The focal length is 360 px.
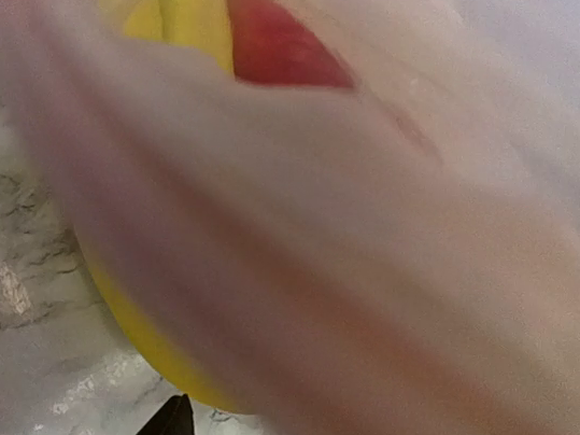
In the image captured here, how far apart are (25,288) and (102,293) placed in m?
0.029

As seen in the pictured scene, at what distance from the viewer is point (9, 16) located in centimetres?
8.9

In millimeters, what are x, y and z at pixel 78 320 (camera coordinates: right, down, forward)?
(-74, 36, 109)

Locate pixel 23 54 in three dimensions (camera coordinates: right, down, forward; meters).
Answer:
(-0.094, -0.058, 0.096)

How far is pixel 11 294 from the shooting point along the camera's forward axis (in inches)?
3.63

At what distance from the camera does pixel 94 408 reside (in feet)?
0.359

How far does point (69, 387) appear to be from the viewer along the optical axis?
0.103m

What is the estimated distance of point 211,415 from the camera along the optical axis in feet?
0.490

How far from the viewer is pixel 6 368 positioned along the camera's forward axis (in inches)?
3.45

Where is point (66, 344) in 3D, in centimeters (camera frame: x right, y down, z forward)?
(-7.8, 4.4, 10.5)

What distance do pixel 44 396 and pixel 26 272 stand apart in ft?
0.146

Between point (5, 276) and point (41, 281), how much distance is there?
0.013 meters

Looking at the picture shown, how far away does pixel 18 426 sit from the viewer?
86mm

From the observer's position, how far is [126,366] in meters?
0.122

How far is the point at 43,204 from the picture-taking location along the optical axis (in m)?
0.103

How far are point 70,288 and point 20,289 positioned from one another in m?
0.018
